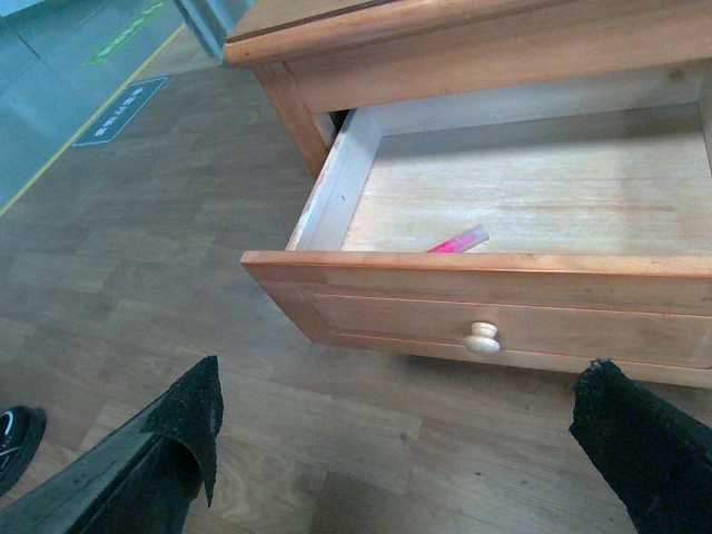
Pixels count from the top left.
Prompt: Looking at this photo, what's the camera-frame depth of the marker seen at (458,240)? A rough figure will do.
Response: 42 centimetres.

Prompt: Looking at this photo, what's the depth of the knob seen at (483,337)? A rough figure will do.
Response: 32 centimetres.

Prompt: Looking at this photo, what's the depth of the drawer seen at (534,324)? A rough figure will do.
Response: 31 centimetres.

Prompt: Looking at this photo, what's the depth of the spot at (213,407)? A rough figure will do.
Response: 10 centimetres.

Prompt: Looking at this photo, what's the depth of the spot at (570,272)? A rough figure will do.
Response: 25 centimetres.

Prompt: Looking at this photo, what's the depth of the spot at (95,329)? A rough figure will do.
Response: 104 centimetres.

